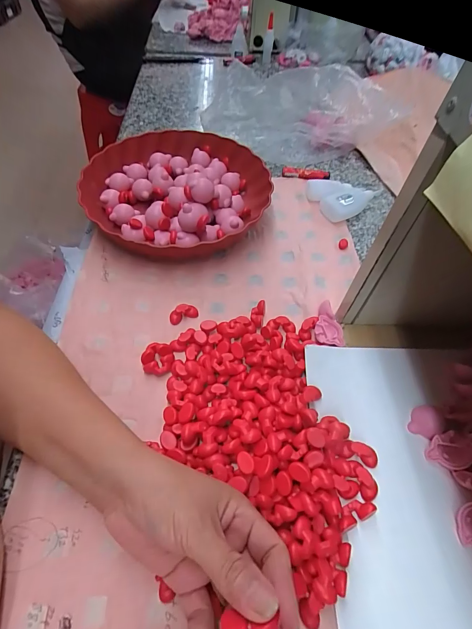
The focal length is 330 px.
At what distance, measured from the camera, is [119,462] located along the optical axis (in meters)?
0.21

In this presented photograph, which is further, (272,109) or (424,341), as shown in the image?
(272,109)

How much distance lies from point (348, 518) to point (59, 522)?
0.731 ft

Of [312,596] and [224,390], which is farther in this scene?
[224,390]

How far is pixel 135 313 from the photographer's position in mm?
365

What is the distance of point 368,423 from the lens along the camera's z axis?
29.8cm

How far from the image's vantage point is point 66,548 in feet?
0.81

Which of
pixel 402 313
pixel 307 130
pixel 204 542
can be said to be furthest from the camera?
pixel 307 130

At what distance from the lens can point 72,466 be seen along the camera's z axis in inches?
9.09

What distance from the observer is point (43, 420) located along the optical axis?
0.24m

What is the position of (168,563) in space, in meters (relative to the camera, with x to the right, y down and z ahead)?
(-0.044, 0.163, 0.214)

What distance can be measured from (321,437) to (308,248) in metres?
0.26

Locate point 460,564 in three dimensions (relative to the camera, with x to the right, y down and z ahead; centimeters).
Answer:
(16.5, 18.4, 24.1)

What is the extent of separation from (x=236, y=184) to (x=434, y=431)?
0.39 metres

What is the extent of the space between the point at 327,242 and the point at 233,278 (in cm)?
14.3

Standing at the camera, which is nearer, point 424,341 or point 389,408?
point 389,408

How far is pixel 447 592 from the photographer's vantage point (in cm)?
23.4

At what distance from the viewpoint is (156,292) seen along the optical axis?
1.251 ft

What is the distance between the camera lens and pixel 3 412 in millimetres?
252

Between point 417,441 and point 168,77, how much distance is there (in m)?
0.85

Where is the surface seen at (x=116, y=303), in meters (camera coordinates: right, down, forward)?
(-0.136, -0.012, 0.372)

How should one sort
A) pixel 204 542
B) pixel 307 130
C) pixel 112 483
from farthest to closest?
pixel 307 130 > pixel 112 483 > pixel 204 542

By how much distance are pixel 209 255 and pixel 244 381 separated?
17.8 cm
